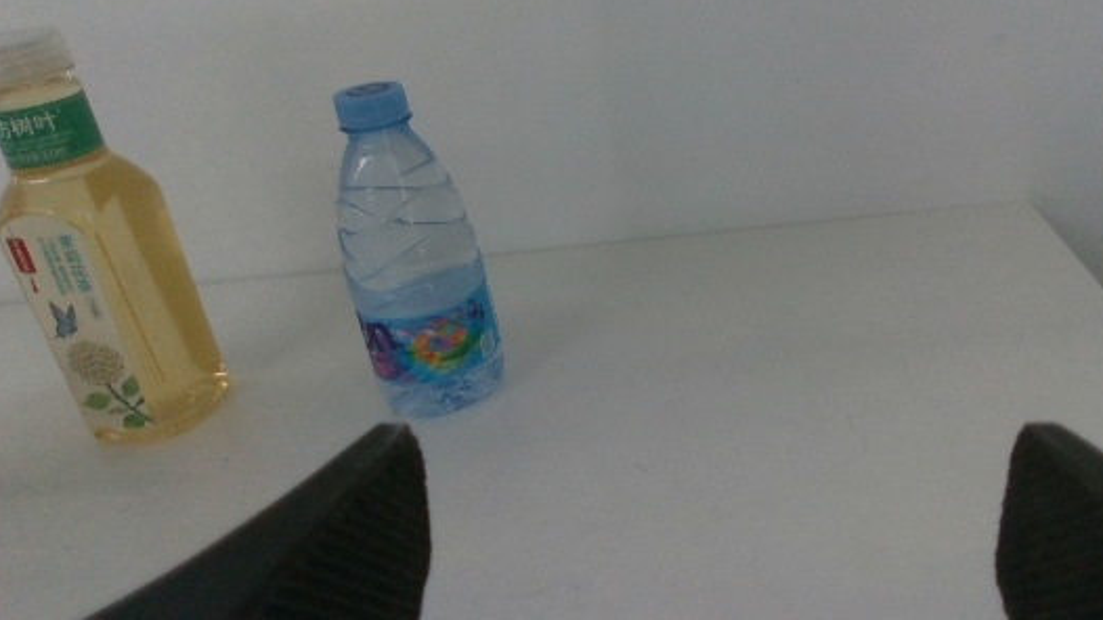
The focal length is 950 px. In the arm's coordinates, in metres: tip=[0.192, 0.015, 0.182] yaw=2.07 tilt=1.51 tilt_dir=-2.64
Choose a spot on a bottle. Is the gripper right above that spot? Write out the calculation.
Bottle: at (89, 244)
Going straight down, the gripper lands: below the image
Error right in the image ~ -0.283 m
Error up in the image ~ 0.309 m
Image right, in the arm's axes = (cos(yaw), sin(yaw)) = (cos(2.07), sin(2.07)) = (-0.479, 0.878)
Image up, in the arm's axes = (-sin(yaw), cos(yaw)) = (-0.878, -0.479)
Move = error right * image right + error up * image up = -0.283 * (-0.479, 0.878) + 0.309 * (-0.878, -0.479) = (-0.136, -0.396) m
Target = tip + move = (0.192, 0.015) + (-0.136, -0.396) = (0.056, -0.381) m
Length of the move = sqrt((-0.136)**2 + (-0.396)**2) = 0.419 m
Lined up (within 0.02 m)? 0.419 >= 0.02, so no
